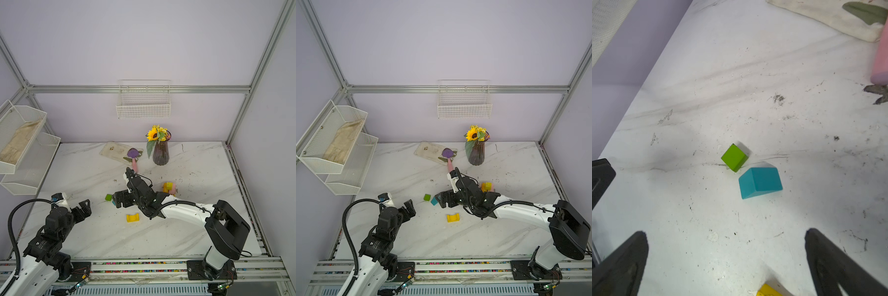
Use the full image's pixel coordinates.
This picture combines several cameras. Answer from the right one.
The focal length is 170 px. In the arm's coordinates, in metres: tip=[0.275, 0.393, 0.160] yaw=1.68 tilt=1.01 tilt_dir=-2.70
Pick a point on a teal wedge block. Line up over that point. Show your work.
Teal wedge block: pixel (760, 182)
Going straight down, the gripper lands at: (774, 234)
Gap right in the image ≈ -0.004 m
Gap up in the image ≈ 0.055 m
Image right, in the arm's axes = (cos(yaw), sin(yaw)) = (cos(1.68), sin(1.68)) = (-0.109, 0.994)
Image up, in the arm's axes = (-sin(yaw), cos(yaw)) = (-0.994, -0.109)
Move = gap right × image right + gap up × image up = -0.004 × (-0.109, 0.994) + 0.055 × (-0.994, -0.109) = (-0.054, -0.010) m
New position = tip + move = (0.275, 0.393) + (-0.054, -0.010) = (0.221, 0.383) m
Length of the move = √((-0.054)² + (-0.010)²) = 0.055 m
Lined up already (within 0.02 m)? 0.055 ≥ 0.02, so no
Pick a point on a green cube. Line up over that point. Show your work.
Green cube: pixel (734, 158)
Going straight down, the gripper lands at: (774, 234)
Gap right in the image ≈ -0.042 m
Gap up in the image ≈ 0.095 m
Image right, in the arm's axes = (cos(yaw), sin(yaw)) = (cos(1.68), sin(1.68)) = (-0.109, 0.994)
Image up, in the arm's axes = (-sin(yaw), cos(yaw)) = (-0.994, -0.109)
Move = gap right × image right + gap up × image up = -0.042 × (-0.109, 0.994) + 0.095 × (-0.994, -0.109) = (-0.090, -0.052) m
New position = tip + move = (0.275, 0.393) + (-0.090, -0.052) = (0.185, 0.341) m
Length of the move = √((-0.090)² + (-0.052)²) = 0.104 m
Lined up already (within 0.02 m)? 0.104 ≥ 0.02, so no
